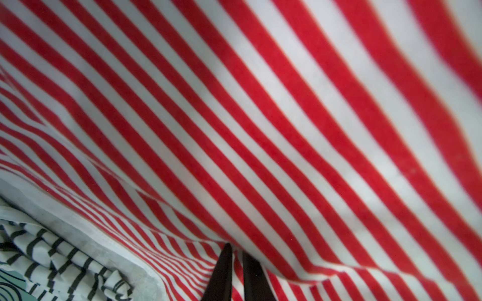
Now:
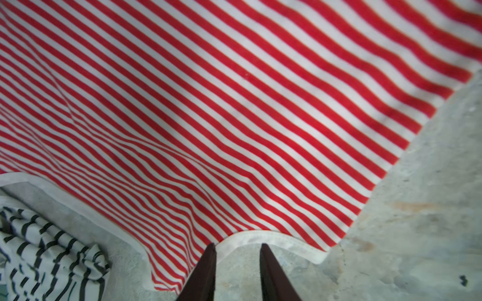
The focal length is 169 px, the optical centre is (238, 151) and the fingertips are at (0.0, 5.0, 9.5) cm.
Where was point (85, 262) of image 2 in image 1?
[105, 291]
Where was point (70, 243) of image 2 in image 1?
[86, 264]
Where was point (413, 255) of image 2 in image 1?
out of view
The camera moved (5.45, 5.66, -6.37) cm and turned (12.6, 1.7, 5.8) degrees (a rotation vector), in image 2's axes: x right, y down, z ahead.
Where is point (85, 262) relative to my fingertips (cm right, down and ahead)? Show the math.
Match in image 1: (105, 291)
Lens distortion: small
Without the rotation = (105, 291) rotated by (-12.6, -1.7, -5.8) degrees = (80, 394)
Disparity in y = 394 − 262 = 132 px
Pixels from centre = 394 − 151 = 243 px
Depth = (focal length × move down − pixels from centre × move ahead) / disparity = (169 × 5.66 − 243 × (-6.37)) / 132 = (956.54 − (-1547.91)) / 132 = 2504.45 / 132 = 19.0 cm
Right of the camera ≈ -17.3 cm
Down from the camera ≈ 11.7 cm
Offset = (right, down, depth) − fingertips = (-17.3, 11.7, 19.0) − (0.0, 5.0, 9.5) = (-17.3, 6.7, 9.5) cm
Between the fingers? no
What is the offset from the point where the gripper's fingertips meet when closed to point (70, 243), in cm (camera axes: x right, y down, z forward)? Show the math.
Match in image 1: (86, 264)
Lens distortion: small
Without the rotation = (86, 264) rotated by (-12.6, -1.7, -5.8) degrees = (59, 354)
Disparity in y = 354 − 243 = 111 px
Pixels from centre = 354 − 151 = 203 px
Depth = (focal length × move down − pixels from centre × move ahead) / disparity = (169 × 5.66 − 203 × (-6.37)) / 111 = (956.54 − (-1293.11)) / 111 = 2249.65 / 111 = 20.3 cm
Right of the camera ≈ -20.3 cm
Down from the camera ≈ 10.4 cm
Offset = (right, down, depth) − fingertips = (-20.3, 10.4, 20.3) − (0.0, 5.0, 9.5) = (-20.3, 5.4, 10.8) cm
Between the fingers? no
